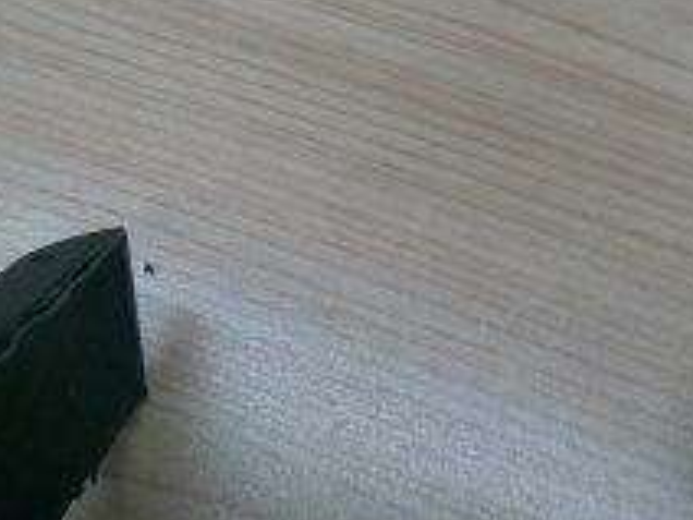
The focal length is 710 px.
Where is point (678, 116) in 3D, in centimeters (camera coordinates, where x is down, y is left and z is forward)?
(-2.4, -5.4, 11.1)

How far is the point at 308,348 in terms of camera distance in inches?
3.95

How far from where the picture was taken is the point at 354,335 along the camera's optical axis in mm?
101

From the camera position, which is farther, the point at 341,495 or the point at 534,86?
the point at 534,86

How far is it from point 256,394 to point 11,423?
37 millimetres

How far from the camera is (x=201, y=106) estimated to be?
118 millimetres

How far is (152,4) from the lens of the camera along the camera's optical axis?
128mm

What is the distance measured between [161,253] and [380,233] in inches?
1.28

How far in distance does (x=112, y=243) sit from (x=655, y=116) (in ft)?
0.278

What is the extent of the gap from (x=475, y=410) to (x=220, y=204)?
49 mm

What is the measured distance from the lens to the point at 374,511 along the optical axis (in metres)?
0.091

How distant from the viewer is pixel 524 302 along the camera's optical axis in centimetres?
10.1

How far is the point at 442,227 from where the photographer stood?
0.348 ft

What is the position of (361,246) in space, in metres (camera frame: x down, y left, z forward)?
(-0.002, -0.002, 0.106)

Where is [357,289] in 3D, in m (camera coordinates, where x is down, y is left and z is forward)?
(0.004, -0.002, 0.103)

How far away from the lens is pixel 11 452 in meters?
0.066

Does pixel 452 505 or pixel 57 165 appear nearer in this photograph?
pixel 452 505

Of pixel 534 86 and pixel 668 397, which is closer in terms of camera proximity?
pixel 668 397

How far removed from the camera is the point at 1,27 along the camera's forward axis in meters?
0.128

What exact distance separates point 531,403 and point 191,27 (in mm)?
85

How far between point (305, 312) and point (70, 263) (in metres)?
0.035
